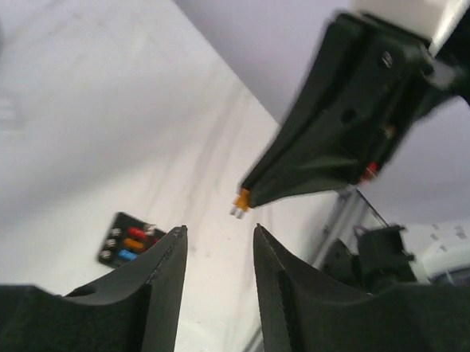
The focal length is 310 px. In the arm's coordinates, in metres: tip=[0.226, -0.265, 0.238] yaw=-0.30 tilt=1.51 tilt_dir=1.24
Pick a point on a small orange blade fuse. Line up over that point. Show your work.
Small orange blade fuse: at (241, 205)
Spot straight below the gripper: (83, 324)
Offset right in the picture ≈ 0.043 m
Offset up in the picture ≈ 0.045 m
Picture right, in the arm's axes = (cos(yaw), sin(yaw)) = (cos(-0.30), sin(-0.30)) = (0.955, -0.296)
Picture up, in the arm's axes = (-sin(yaw), cos(yaw)) = (0.296, 0.955)
Move = offset right × picture right + offset up × picture up = 0.043 × (0.955, -0.296) + 0.045 × (0.296, 0.955) = (0.054, 0.030) m
Target = tip + move = (0.226, -0.265) + (0.054, 0.030) = (0.280, -0.235) m
Length of the move = √(0.054² + 0.030²) = 0.062 m
Already lined up (within 0.02 m)? 0.062 ≥ 0.02, so no
